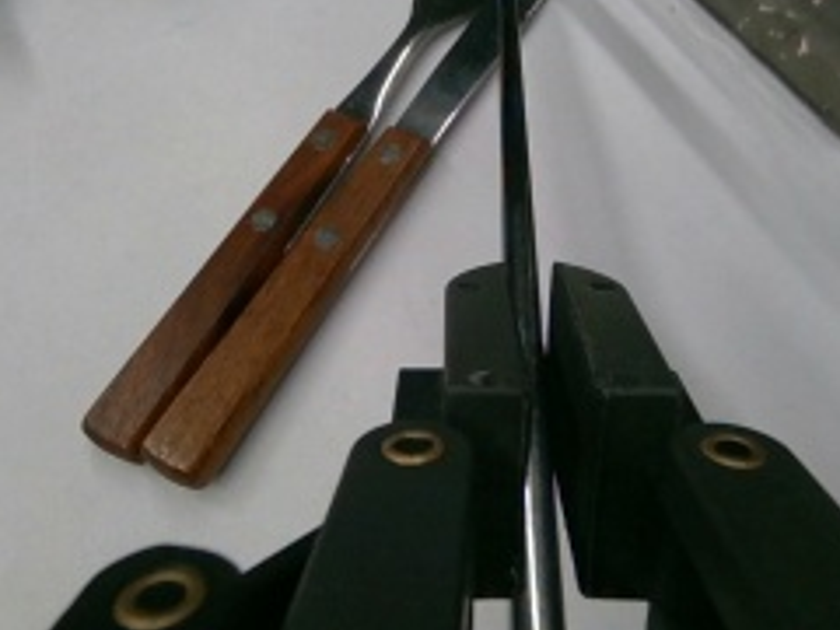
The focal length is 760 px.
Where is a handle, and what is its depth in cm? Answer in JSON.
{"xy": [201, 428], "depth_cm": 15.5}
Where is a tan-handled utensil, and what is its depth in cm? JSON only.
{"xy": [190, 327], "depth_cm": 16.9}
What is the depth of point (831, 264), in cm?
17.0
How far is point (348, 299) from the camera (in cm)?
18.0
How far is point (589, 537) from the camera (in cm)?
7.8
